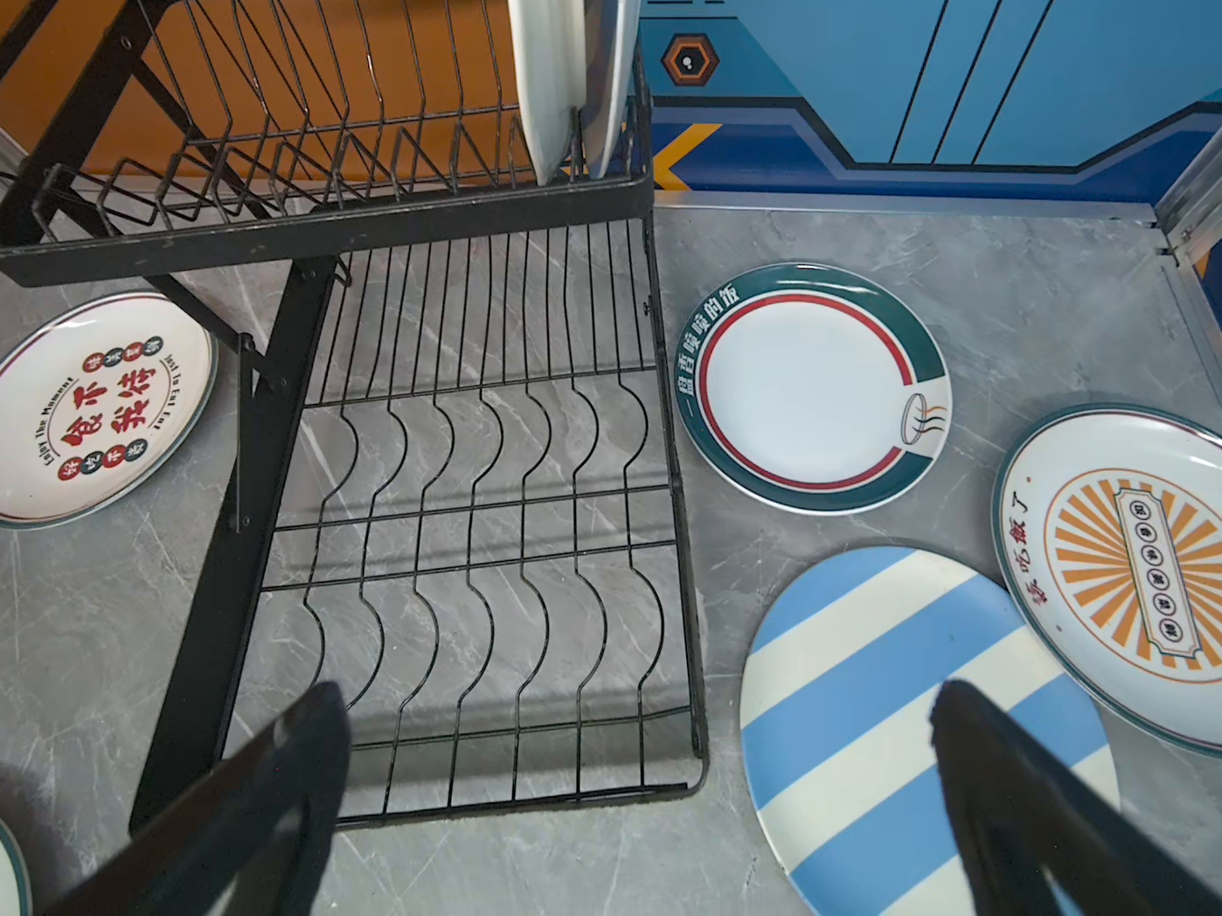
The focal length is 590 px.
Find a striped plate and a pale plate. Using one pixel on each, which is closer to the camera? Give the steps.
Striped plate: pixel (889, 622), depth ~ 36.9 cm
Pale plate: pixel (85, 407), depth ~ 48.5 cm
Compare the depths: 36.9 < 48.5
Closer to the camera: striped plate
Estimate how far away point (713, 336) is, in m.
0.47
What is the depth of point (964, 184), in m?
0.56
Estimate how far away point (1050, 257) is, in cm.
50.2
